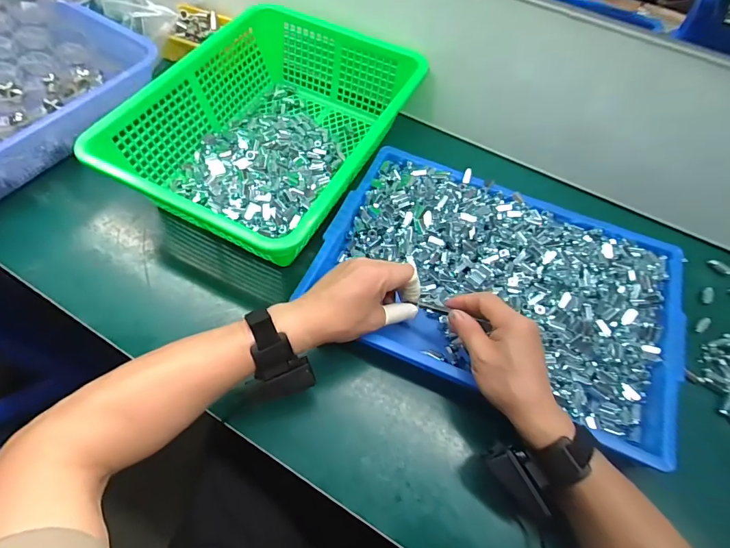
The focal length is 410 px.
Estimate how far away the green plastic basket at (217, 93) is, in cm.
57.8
